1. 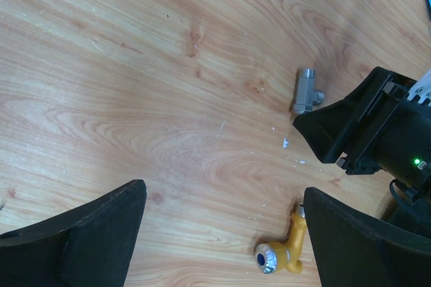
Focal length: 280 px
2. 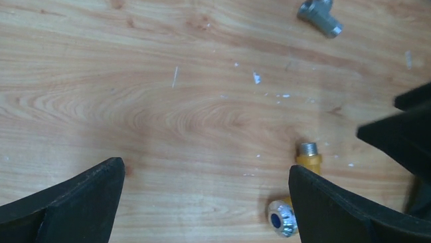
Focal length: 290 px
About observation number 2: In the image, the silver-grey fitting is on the right.
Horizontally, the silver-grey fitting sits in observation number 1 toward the right.
